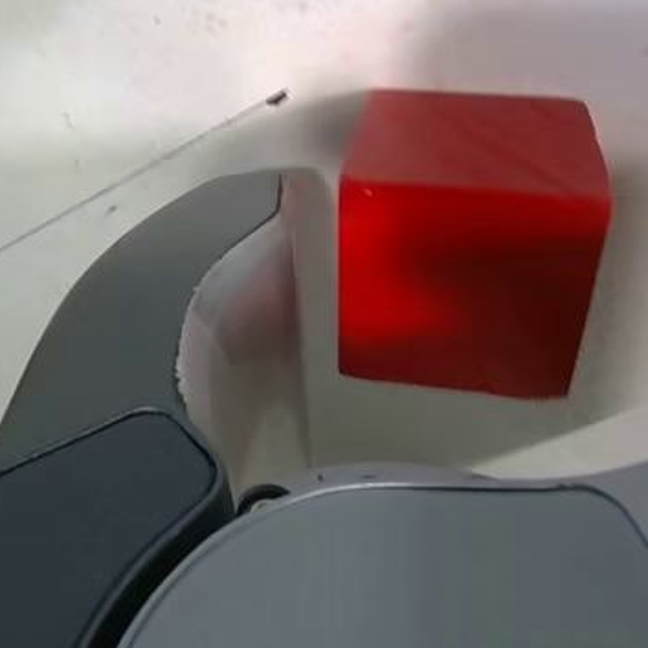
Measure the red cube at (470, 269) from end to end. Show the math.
Actual size ≈ 5.4 cm
Edges: (463, 388), (481, 95)
Apparent size = √((481 − 463)² + (388 − 95)²) = 294 px
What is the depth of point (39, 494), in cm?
6.9
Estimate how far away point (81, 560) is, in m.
0.062
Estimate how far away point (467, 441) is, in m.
0.187
